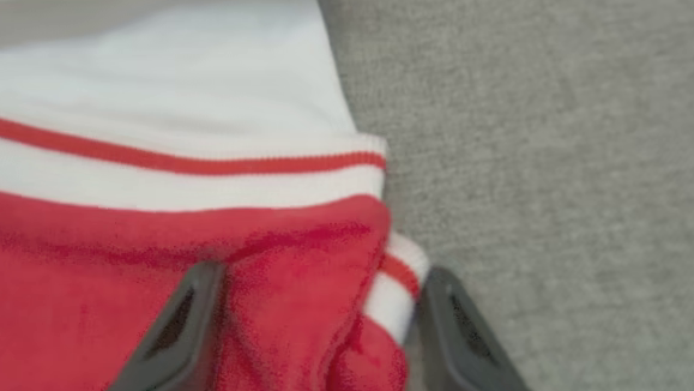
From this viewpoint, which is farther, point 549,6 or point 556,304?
point 549,6

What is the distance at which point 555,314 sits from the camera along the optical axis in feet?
0.291

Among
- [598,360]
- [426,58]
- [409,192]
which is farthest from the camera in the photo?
[426,58]

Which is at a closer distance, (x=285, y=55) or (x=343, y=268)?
(x=343, y=268)

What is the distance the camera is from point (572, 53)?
0.408 feet

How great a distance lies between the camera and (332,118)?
0.386ft

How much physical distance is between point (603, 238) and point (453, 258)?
0.078 feet

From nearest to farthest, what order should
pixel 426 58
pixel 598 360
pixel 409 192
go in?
pixel 598 360
pixel 409 192
pixel 426 58

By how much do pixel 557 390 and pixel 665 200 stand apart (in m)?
0.038

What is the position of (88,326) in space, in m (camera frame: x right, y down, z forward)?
(-0.044, 0.022, 0.097)

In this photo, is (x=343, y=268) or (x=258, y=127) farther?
(x=258, y=127)

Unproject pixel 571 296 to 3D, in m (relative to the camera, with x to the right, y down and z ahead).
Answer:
(0.034, 0.015, 0.090)

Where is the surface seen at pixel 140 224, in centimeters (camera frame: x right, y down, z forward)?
(-3.7, 0.5, 10.3)

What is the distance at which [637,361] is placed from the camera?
0.271 ft

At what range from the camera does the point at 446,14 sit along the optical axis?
0.140 meters

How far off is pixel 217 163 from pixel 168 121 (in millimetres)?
15

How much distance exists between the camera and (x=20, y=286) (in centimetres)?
10.2

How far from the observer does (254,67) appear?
0.125 metres

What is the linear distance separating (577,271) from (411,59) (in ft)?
0.201

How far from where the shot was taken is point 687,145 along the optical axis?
105 mm

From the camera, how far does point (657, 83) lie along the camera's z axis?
115 mm

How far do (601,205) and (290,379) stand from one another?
0.192ft

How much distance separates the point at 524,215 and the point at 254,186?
0.047m
